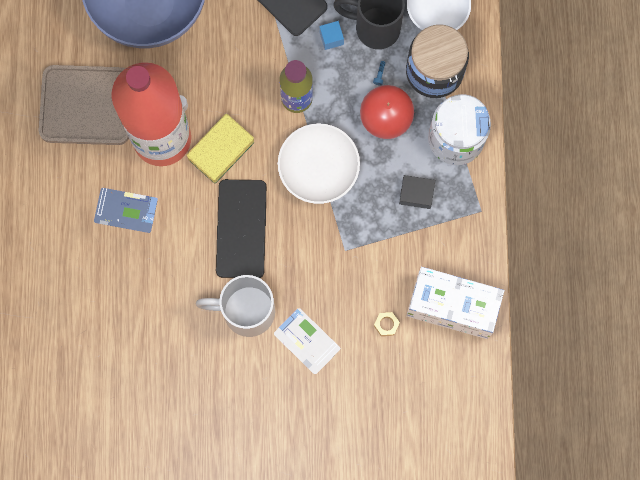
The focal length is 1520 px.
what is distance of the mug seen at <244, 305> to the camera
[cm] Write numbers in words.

two hundred twenty-two centimetres

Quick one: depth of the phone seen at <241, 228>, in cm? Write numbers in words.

two hundred twenty-three centimetres

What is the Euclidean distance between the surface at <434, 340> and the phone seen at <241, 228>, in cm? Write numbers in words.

thirty-three centimetres

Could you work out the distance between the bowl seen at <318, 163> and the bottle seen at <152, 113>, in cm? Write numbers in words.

thirty-three centimetres

